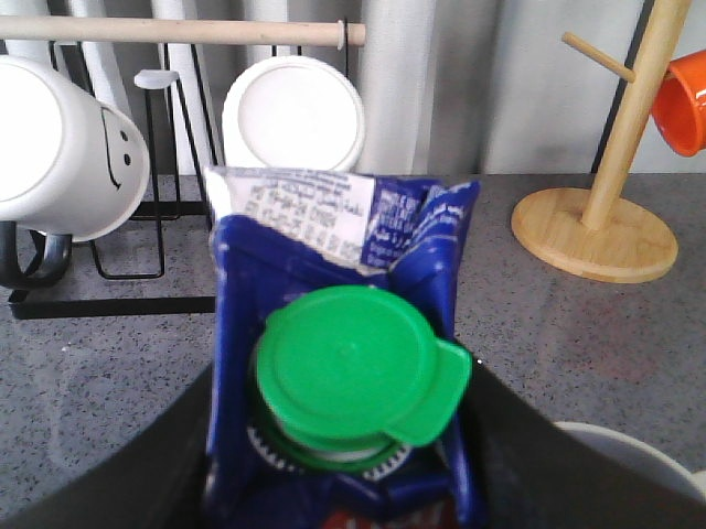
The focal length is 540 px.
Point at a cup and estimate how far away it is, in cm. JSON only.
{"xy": [680, 101], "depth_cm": 40.2}
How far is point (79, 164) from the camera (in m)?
0.273
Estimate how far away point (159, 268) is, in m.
0.404
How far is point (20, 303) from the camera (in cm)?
36.4
